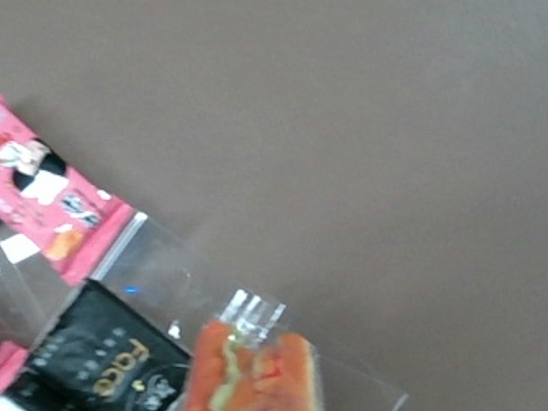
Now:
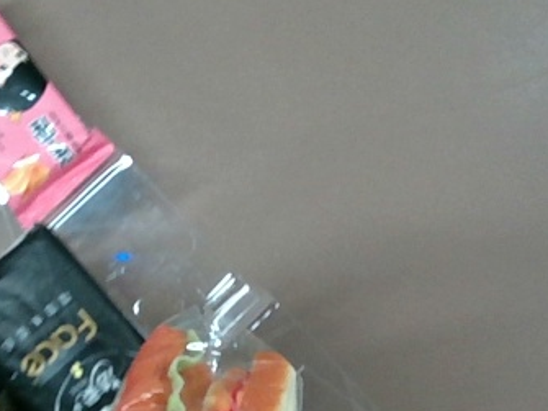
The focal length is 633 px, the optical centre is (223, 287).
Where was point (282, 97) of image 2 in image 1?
[256, 135]
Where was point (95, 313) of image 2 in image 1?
[144, 339]
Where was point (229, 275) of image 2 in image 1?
[241, 291]
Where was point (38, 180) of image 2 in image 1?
[75, 245]
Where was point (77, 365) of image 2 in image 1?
[138, 382]
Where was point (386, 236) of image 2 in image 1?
[366, 232]
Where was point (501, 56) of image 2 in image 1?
[432, 64]
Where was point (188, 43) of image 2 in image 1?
[171, 107]
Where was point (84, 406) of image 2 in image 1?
out of view
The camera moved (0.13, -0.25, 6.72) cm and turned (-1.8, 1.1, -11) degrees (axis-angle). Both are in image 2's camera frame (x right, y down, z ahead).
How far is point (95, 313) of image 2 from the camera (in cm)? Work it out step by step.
Same point in image 1: (144, 339)
Lens distortion: small
Corrected for the turn = (144, 339) rotated by (1.8, -1.1, 11) degrees = (125, 302)
Disparity in x = 125 - 95 = 30 px
Pixels from centre = 125 - 223 = -98 px
Depth = (focal length * move right - pixels from centre * move ahead) / disparity = (633 * 0.13 - (-98) * 6.72) / 30 = (82.29 - (-658.56)) / 30 = 740.85 / 30 = 24.7 cm
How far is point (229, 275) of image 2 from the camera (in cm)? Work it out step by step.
Same point in image 1: (241, 291)
Lens distortion: small
Corrected for the turn = (241, 291) rotated by (1.8, -1.1, 11) degrees = (230, 273)
Disparity in y = 273 - 275 = -2 px, too small to triangulate
Estimated depth: about 36.5 cm
